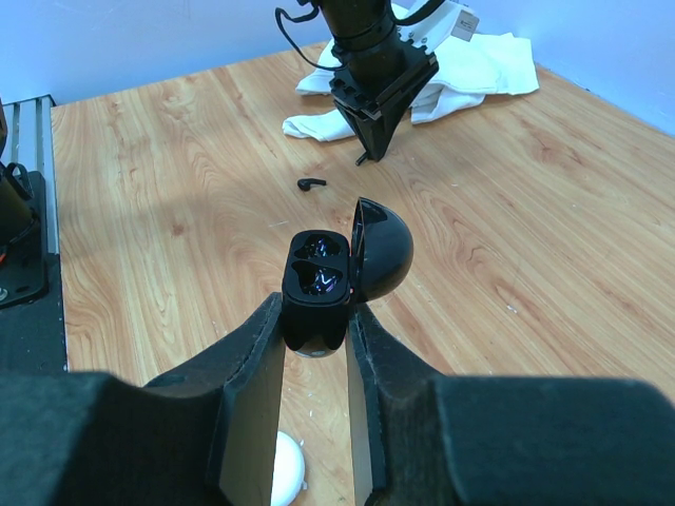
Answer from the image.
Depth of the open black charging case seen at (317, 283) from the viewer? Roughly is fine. From where the picture was taken, the open black charging case seen at (317, 283) is about 12 centimeters away.
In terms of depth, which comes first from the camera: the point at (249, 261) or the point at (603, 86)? Comparing the point at (249, 261) and the point at (603, 86), the smaller distance from the camera belongs to the point at (249, 261).
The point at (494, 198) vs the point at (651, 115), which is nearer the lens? Of the point at (651, 115) and the point at (494, 198), the one nearer the lens is the point at (494, 198).
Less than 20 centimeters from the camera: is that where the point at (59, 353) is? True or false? False.
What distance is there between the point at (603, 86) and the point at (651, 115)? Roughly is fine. The direct distance between the point at (603, 86) and the point at (651, 115) works out to 8 centimeters.
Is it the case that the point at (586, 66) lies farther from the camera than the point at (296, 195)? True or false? True.
